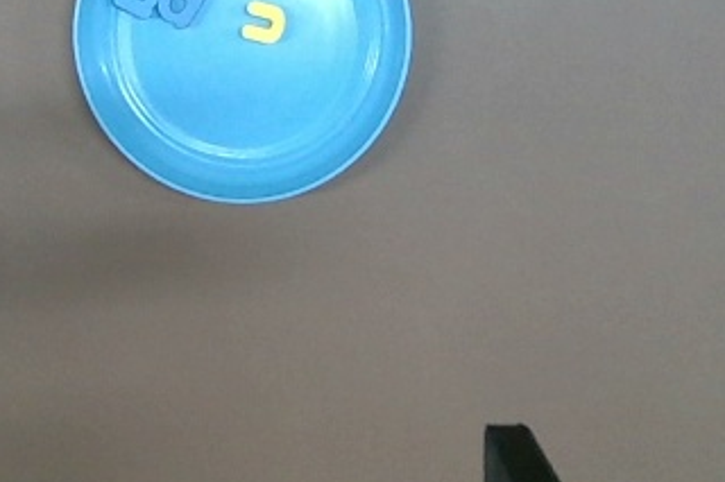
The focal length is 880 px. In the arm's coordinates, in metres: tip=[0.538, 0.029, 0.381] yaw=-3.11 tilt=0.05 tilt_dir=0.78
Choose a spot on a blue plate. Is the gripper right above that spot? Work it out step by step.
Blue plate: pixel (243, 16)
Spot straight below the gripper: (284, 126)
Offset right in the picture ≈ -0.024 m
Offset up in the picture ≈ 0.068 m
Picture right, in the arm's axes = (cos(yaw), sin(yaw)) = (cos(-3.11), sin(-3.11)) = (-1.000, -0.032)
Picture up, in the arm's axes = (-sin(yaw), cos(yaw)) = (0.032, -1.000)
Move = offset right × picture right + offset up × picture up = -0.024 × (-1.000, -0.032) + 0.068 × (0.032, -1.000) = (0.026, -0.067) m
Goal = tip + move = (0.538, 0.029) + (0.026, -0.067) = (0.564, -0.038) m
Length of the move = √(0.026² + (-0.067)²) = 0.072 m
Lined up (within 0.02 m)? 0.072 ≥ 0.02, so no
